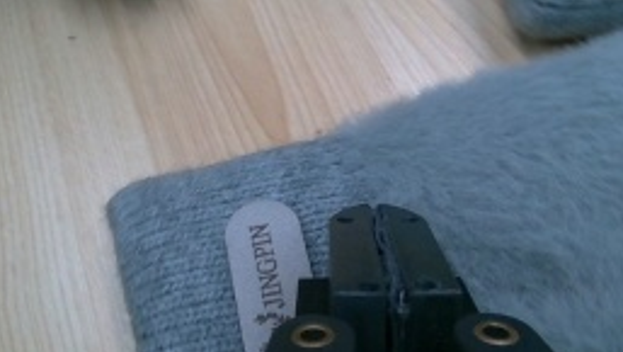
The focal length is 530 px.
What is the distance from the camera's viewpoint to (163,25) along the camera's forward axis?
0.19 m

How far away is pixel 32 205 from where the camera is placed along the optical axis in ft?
0.52

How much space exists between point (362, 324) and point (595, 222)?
0.07m

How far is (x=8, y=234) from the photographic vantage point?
154 mm

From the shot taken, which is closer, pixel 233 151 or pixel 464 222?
pixel 464 222

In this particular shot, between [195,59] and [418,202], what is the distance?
0.317 ft

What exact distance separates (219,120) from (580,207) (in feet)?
0.34

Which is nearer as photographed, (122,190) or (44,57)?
(122,190)

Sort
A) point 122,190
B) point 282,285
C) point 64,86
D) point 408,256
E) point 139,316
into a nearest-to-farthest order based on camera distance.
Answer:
point 408,256 → point 282,285 → point 139,316 → point 122,190 → point 64,86

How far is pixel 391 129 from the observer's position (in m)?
0.15

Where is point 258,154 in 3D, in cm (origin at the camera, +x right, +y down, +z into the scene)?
(-1.5, -0.6, 15.4)

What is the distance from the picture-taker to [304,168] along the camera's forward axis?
138mm

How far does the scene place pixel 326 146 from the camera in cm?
14.5

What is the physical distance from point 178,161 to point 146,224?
2.5cm

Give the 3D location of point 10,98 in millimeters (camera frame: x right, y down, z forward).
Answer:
(-100, -26, 180)

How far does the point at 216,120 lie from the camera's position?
167 mm

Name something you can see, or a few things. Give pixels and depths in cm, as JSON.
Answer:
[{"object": "label", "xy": [265, 280], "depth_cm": 11.2}]

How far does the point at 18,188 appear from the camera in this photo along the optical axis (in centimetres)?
16.2
